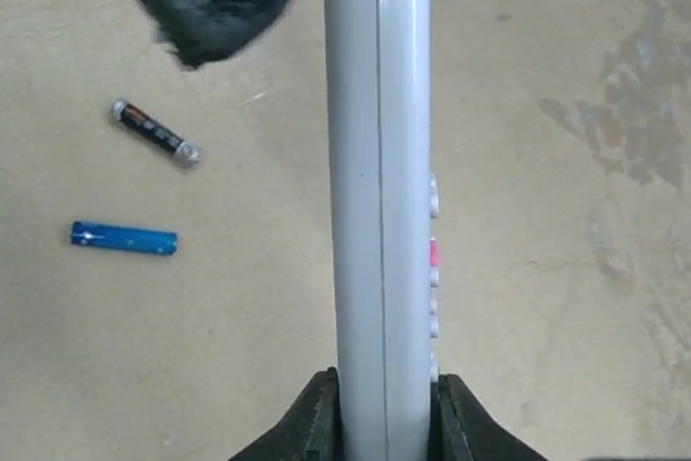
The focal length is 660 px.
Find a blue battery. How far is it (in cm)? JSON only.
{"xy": [93, 233], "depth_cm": 27.8}
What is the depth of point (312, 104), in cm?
33.5
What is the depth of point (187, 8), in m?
0.068
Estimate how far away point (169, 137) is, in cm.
29.5
